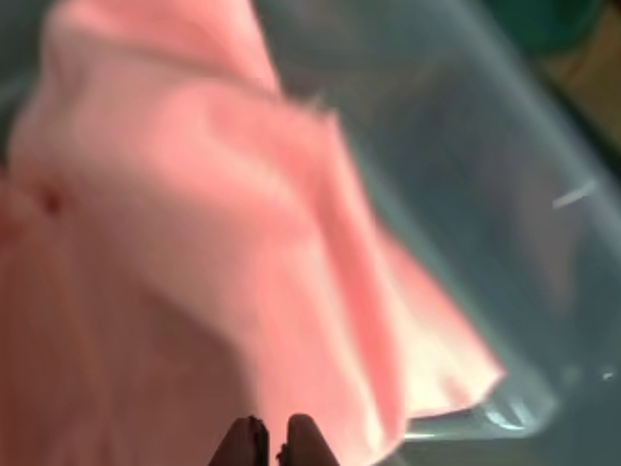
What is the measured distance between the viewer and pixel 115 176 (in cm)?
11.1

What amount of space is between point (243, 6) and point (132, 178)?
39 mm

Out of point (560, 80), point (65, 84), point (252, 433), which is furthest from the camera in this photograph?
point (560, 80)

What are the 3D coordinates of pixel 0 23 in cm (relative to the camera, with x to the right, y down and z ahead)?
(-10.8, -7.4, 20.1)

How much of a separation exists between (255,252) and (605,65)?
0.278m

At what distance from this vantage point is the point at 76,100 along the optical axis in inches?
4.56

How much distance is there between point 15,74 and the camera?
7.81 inches

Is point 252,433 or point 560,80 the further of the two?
point 560,80

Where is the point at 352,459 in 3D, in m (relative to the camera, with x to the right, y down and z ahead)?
(0.007, 0.040, 0.107)

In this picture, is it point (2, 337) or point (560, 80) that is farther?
point (560, 80)

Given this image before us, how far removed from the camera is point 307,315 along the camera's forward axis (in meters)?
0.101

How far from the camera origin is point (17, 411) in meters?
0.137

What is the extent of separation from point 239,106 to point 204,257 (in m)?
0.027

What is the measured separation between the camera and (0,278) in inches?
5.53

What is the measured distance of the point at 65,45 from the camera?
0.389 ft

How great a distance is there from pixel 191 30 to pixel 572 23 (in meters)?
0.195

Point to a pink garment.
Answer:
(128, 270)

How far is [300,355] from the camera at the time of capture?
10.2 centimetres
